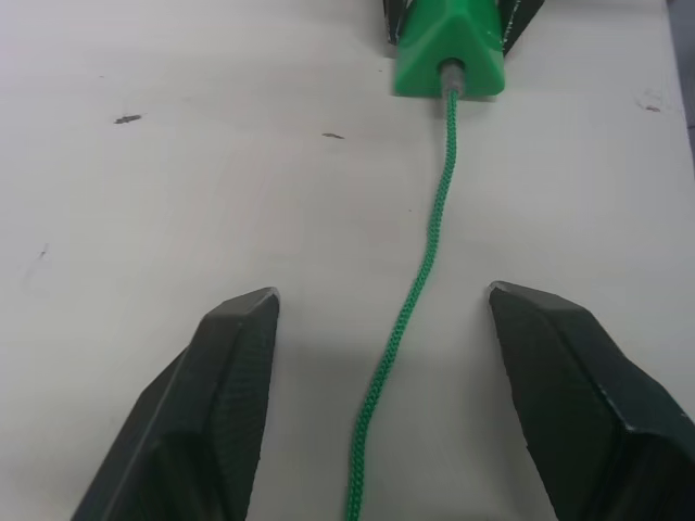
Between the spot at (395,262) and the spot at (601,382), the one that comes first in depth is the spot at (601,382).
The spot at (375,190) lies at roughly 11.8 cm from the camera.
The real-world distance between the spot at (275,275) and the spot at (245,238) is approximately 1.4 cm.
The spot at (286,205) has a depth from the camera of 11.7 cm.
The z-distance from the camera to the spot at (275,275) is 10.9 cm.
